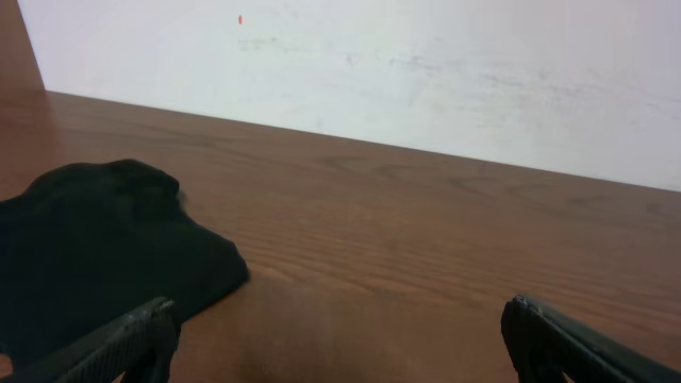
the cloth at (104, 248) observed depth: 258 mm.
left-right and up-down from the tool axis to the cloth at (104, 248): 179 mm left, 80 mm down.
